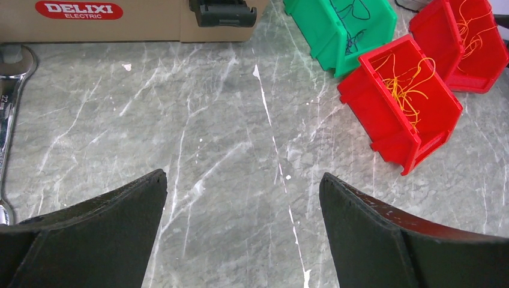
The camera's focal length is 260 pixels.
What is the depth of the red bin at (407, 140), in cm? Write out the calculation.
Real size ≈ 13.2 cm
Opposite edges: (365, 128), (439, 76)
Size in the image = √((439 - 365)² + (128 - 76)²) = 90 px
Depth = focal length × real size / size in the image = 260 × 13.2 / 90 = 38.1 cm
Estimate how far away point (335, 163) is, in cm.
38.4
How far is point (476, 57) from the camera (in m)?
0.497
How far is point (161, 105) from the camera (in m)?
0.335
